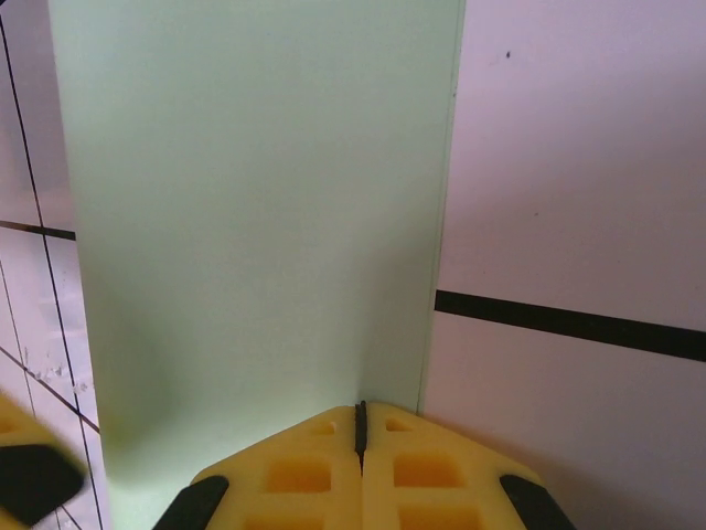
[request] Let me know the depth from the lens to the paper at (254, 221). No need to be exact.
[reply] 10 centimetres
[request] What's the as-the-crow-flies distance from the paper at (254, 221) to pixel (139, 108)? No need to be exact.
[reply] 6 centimetres
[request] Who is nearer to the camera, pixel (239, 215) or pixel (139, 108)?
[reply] pixel (239, 215)
